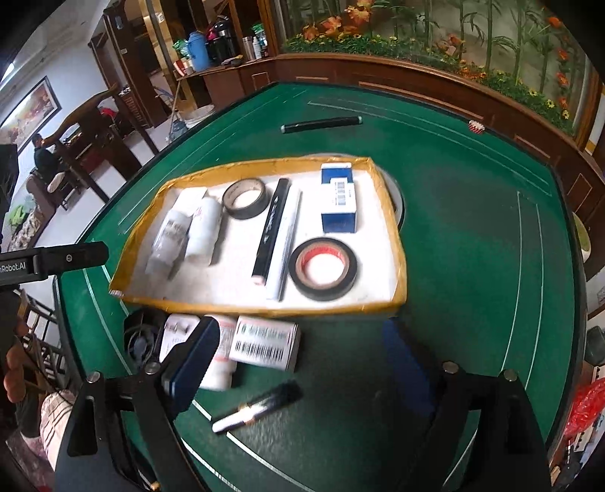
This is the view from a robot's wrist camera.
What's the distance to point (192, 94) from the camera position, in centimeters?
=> 158.9 centimeters
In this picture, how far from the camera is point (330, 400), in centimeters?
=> 15.7 centimeters
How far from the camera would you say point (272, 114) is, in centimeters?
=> 43.5 centimeters
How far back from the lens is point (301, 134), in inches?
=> 14.3 inches
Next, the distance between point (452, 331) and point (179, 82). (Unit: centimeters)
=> 238.9 centimeters
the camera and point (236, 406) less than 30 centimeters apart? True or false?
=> true
